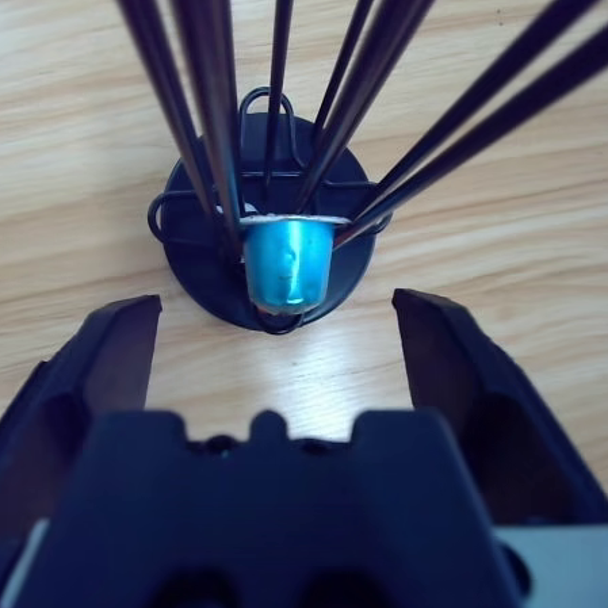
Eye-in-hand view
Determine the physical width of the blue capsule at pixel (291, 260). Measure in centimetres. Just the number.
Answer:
2.5
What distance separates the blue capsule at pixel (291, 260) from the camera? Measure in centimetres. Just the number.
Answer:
10.7
